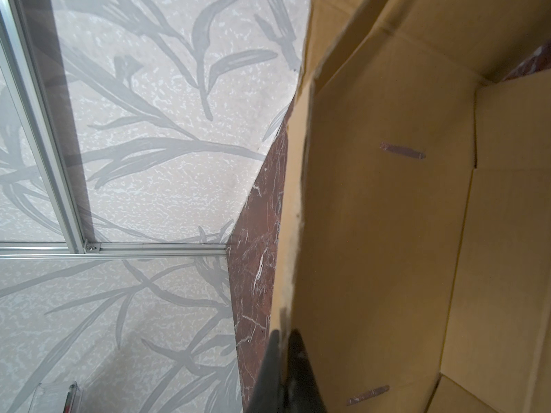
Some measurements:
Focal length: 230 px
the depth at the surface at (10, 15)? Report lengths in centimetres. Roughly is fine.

Around 28 cm.

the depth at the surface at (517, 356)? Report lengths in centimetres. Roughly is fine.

Around 14 cm.

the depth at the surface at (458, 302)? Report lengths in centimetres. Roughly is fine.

Around 16 cm.

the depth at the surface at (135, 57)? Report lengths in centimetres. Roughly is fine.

Around 37 cm.

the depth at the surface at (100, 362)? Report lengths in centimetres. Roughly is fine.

Around 56 cm.

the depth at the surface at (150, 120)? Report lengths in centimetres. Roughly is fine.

Around 45 cm.

